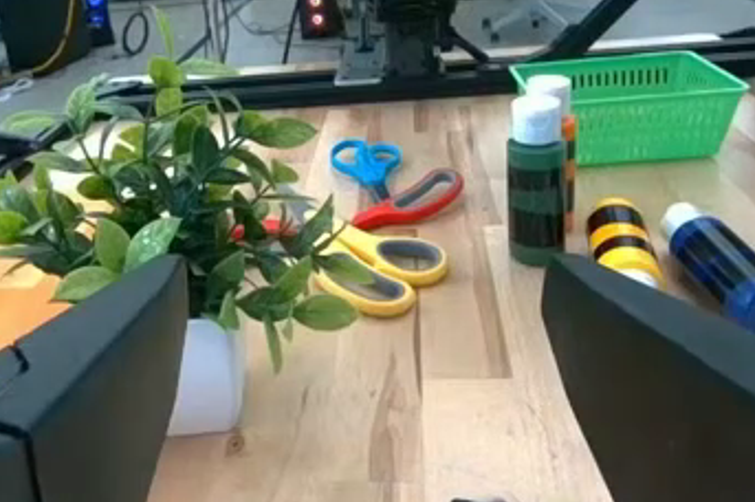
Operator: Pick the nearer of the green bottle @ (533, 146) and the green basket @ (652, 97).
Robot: the green bottle
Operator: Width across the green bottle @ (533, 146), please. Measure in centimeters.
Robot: approximately 3.0 centimeters
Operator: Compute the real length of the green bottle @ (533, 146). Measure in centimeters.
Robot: approximately 10.2 centimeters
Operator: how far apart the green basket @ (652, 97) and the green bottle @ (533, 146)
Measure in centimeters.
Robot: approximately 16.6 centimeters
